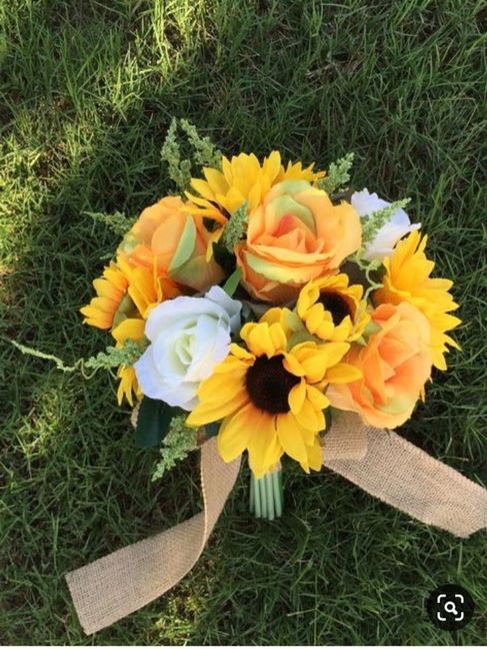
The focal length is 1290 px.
Tell me how wide the sunflower at [271, 396] is. Give it in inches. Leave out the unit.
Answer:
4.3
distance from camera to the orange rose at [388, 367]? Give it in inches. Leave out the unit.
Answer:
35.3
longest dimension the orange rose at [388, 367]
Give it in inches. Leave out the unit.
Answer:
3.4
length the white rose at [186, 345] please
Give it in inches. Leave out the unit.
Answer:
3.5
